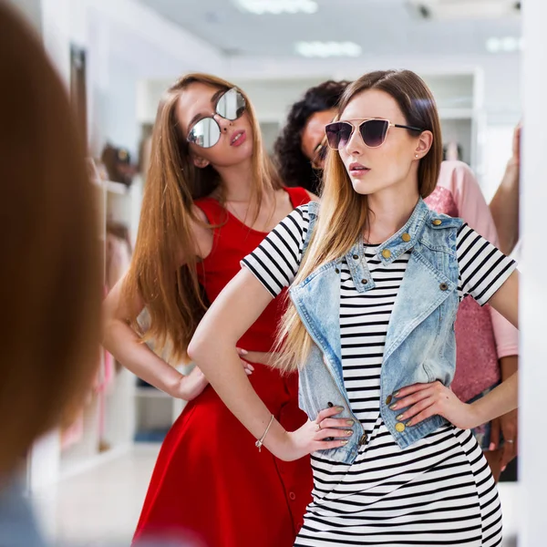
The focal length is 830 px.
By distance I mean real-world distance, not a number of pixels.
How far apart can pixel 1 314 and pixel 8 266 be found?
0.03m

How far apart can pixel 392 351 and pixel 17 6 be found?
105cm

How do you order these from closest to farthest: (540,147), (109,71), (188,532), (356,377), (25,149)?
1. (25,149)
2. (540,147)
3. (356,377)
4. (188,532)
5. (109,71)

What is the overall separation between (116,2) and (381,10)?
290 cm

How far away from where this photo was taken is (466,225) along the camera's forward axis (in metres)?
1.61

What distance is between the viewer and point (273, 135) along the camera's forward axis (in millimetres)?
6477

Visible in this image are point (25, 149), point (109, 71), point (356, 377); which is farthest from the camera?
point (109, 71)

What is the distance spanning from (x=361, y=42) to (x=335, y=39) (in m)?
0.39

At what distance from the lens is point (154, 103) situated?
6664mm

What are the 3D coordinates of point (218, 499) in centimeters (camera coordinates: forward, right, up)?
(189, -13, -52)

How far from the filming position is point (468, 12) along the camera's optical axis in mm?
8406

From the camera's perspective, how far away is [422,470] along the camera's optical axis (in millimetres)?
1496

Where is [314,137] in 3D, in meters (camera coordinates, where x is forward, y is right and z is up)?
(2.48, 0.12, 0.41)

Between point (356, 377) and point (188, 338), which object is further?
point (188, 338)

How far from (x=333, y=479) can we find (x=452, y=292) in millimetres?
414

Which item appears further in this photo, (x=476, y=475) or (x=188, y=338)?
(x=188, y=338)

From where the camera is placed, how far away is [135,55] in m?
9.45

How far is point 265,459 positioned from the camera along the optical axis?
192 cm

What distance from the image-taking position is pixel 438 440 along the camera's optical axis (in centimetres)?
154

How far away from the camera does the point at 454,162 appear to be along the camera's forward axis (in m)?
2.14

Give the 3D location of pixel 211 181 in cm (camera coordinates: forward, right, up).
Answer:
(214, -16, 24)

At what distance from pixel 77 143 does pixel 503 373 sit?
1.77 metres

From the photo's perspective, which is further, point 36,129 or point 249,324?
point 249,324
